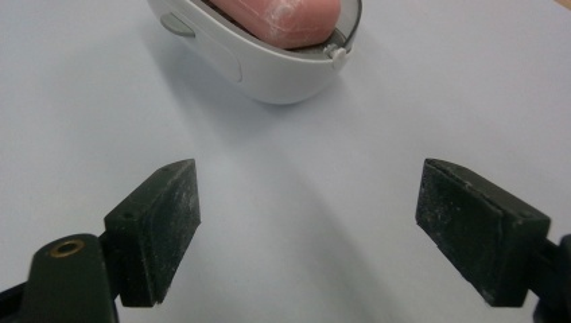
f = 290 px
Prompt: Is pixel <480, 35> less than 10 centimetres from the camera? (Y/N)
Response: N

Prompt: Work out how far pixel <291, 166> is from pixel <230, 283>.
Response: My estimate is 6.9 centimetres.

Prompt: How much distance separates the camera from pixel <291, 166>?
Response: Its depth is about 16.7 centimetres.

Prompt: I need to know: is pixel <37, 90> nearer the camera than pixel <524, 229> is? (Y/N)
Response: N

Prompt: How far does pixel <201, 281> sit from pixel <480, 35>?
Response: That's roughly 24.7 centimetres.

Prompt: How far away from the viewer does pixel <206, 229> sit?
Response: Close to 15.2 centimetres.

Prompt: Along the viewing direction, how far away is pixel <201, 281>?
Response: Approximately 14.1 centimetres.

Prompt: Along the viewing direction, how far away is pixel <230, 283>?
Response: 14.0 centimetres, roughly.

